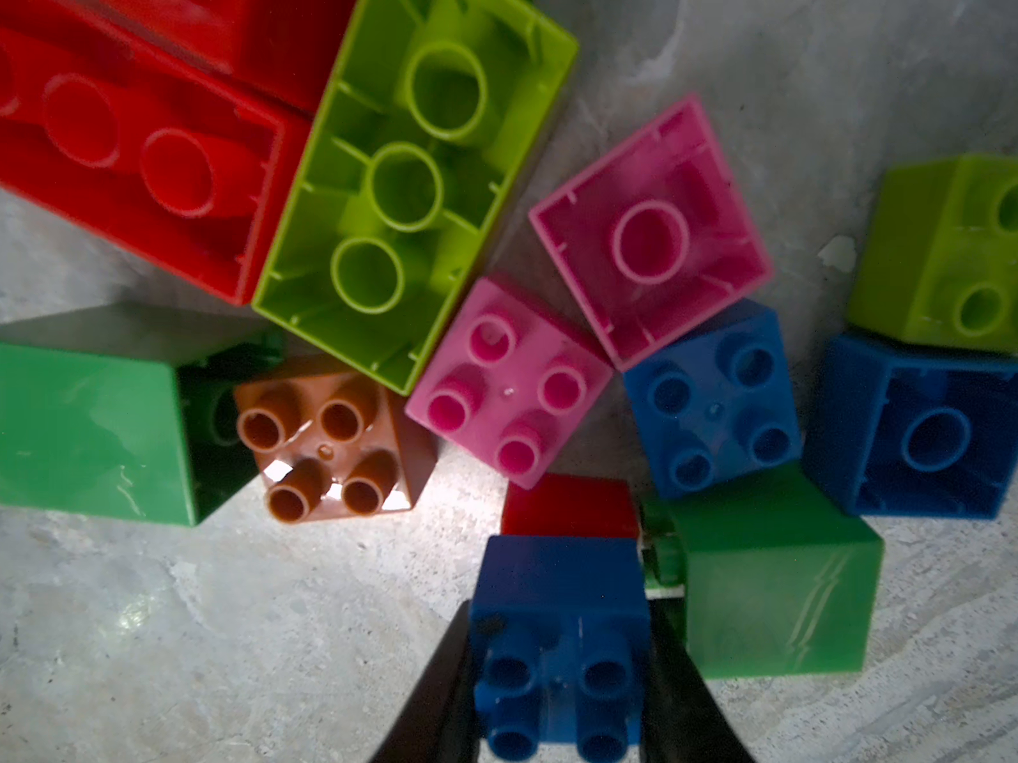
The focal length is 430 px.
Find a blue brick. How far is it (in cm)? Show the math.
Pixel: (924, 416)
Opposite edges: (912, 515), (937, 349)
Size in pixels = sqrt((937 - 912)^2 + (515 - 349)^2) = 168 px
Real size ≈ 3.4 cm
Depth = focal length * real size / size in pixels = 430 * 3.4 / 168 = 8.7 cm
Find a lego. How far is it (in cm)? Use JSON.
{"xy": [647, 230], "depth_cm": 8.2}
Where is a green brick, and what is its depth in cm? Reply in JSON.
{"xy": [98, 392], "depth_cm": 7.6}
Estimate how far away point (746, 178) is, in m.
0.094
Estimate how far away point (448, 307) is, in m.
0.078
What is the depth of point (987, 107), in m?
0.091
